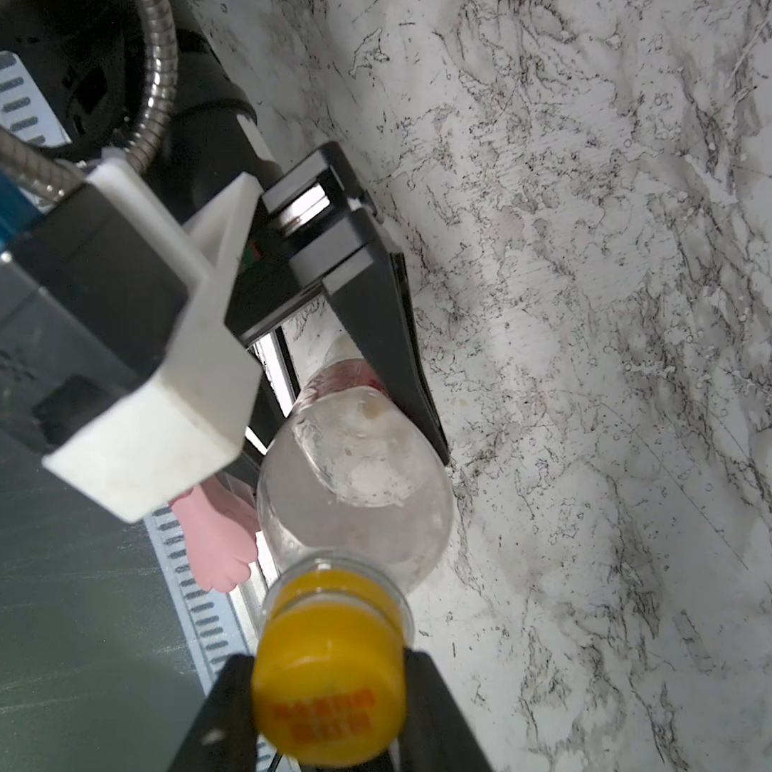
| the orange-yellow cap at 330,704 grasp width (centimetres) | 2.5 |
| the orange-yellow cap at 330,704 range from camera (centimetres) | 7.8 |
